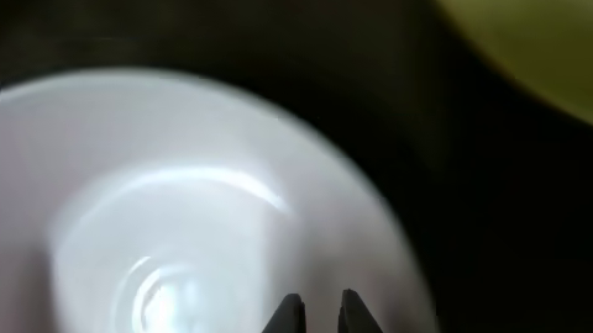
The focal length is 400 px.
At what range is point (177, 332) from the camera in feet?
0.428

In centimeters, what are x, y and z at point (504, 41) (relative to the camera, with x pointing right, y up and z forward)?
(6.2, 3.7, 11.8)

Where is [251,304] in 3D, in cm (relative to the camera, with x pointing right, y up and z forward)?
(-1.5, -4.5, 13.0)

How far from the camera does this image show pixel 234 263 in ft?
0.429

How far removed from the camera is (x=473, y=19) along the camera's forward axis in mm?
119

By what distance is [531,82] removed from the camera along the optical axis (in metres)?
0.116

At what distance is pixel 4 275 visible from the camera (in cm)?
12.9

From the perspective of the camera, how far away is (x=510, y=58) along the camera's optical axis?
0.384 ft

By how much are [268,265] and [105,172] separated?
0.060m

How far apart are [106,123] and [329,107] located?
6.7 cm

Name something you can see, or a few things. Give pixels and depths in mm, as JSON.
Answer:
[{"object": "white bowl", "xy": [108, 269], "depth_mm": 132}]

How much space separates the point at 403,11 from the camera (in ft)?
0.400

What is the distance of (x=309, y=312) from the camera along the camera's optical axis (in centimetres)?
12.5

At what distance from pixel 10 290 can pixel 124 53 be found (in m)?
0.084

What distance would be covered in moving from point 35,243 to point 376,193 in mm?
110
